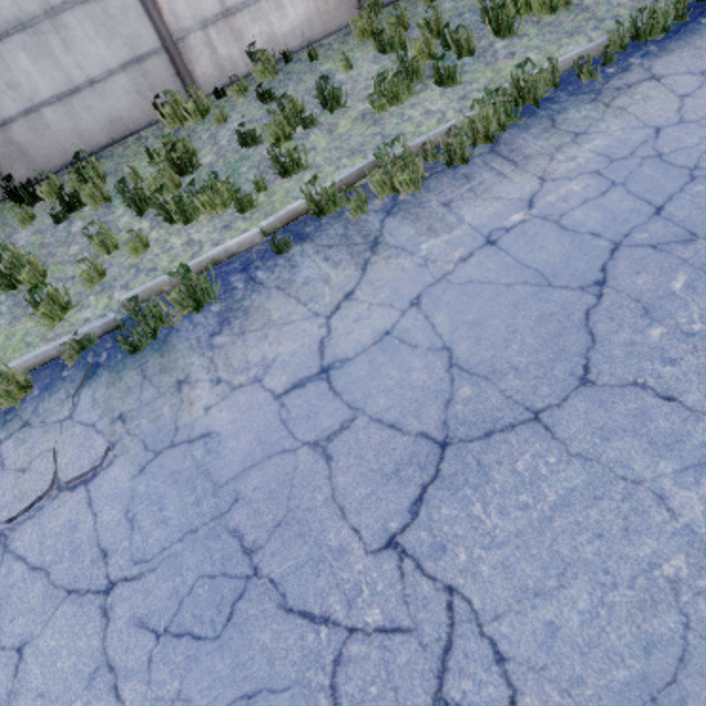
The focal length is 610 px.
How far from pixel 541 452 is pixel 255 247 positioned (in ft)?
10.9

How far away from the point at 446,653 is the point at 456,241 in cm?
304

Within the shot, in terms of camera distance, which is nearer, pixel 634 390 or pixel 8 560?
pixel 634 390

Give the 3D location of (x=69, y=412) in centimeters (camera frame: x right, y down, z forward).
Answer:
(-238, 46, 519)

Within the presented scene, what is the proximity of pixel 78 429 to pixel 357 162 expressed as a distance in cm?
371

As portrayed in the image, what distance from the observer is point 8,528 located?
4.64m

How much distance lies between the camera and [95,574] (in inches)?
166

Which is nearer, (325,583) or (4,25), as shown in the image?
(325,583)

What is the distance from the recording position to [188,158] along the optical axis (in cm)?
699

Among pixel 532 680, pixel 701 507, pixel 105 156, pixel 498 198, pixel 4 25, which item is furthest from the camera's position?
pixel 105 156

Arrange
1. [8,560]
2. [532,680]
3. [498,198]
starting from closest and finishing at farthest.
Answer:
1. [532,680]
2. [8,560]
3. [498,198]

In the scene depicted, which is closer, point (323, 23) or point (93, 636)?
point (93, 636)

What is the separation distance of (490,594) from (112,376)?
3.51 meters

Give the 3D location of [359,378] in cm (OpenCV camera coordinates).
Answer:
(5, 15, 456)

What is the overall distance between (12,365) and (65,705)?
2.97 meters

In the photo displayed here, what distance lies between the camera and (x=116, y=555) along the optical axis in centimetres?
426

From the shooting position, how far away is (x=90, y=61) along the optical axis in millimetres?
7388

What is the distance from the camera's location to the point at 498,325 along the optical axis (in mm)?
4490

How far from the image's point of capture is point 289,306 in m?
5.22

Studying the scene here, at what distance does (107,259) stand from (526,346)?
455 centimetres

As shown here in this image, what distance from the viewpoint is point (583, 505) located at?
3.60m

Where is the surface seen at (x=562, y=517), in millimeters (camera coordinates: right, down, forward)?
(1162, 872, 3598)

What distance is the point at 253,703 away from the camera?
3.50m
